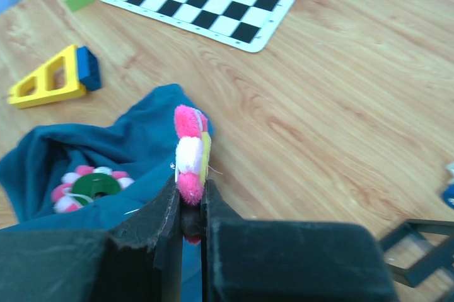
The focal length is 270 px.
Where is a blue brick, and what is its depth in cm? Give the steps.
Pixel: (87, 61)
Endpoints: (84, 46), (91, 90)
Size in the image = √((91 − 84)² + (90 − 46)²) = 45 px
Real size ≈ 7.1 cm
Depth = focal length × real size / size in the image = 270 × 7.1 / 45 = 42.6 cm
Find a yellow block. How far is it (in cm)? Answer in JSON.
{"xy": [39, 82], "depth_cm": 41.3}
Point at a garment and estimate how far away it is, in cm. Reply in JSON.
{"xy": [130, 147], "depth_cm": 33.8}
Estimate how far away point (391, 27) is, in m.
0.382
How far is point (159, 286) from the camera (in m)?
0.069
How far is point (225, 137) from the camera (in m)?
0.352
